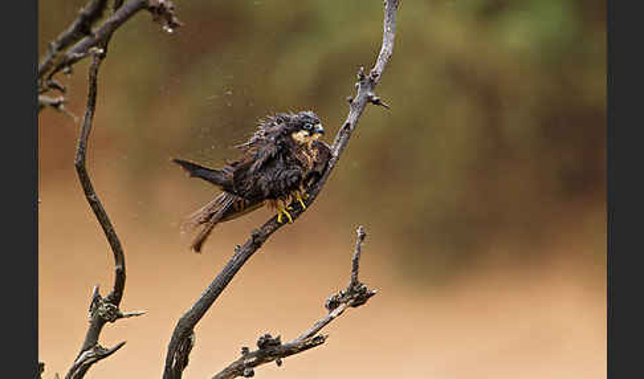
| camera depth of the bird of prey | 2.25 meters |
